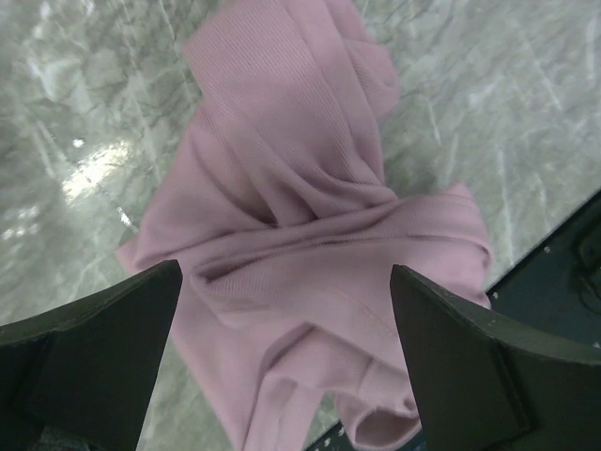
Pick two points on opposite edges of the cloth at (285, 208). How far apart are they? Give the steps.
True size ~ 26.5 cm
Opposite edges: (187, 44), (418, 429)
Size in pixels = sqrt((418 - 187)**2 + (429 - 44)**2) = 449 px
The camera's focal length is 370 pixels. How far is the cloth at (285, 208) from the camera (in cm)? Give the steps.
Depth = focal length * true size / size in pixels = 370 * 26.5 / 449 = 21.8 cm
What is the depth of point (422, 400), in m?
0.111
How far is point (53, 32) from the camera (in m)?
0.186
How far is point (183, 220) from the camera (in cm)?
19.6
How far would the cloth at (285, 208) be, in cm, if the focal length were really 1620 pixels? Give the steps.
Depth = focal length * true size / size in pixels = 1620 * 26.5 / 449 = 95.6 cm
